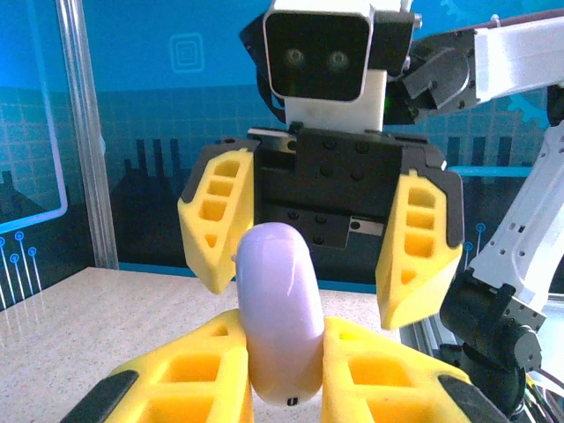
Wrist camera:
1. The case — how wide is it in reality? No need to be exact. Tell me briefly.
roughly 2 cm
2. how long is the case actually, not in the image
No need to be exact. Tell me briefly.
Looks like 4 cm.
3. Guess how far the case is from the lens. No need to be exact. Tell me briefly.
Approximately 8 cm.
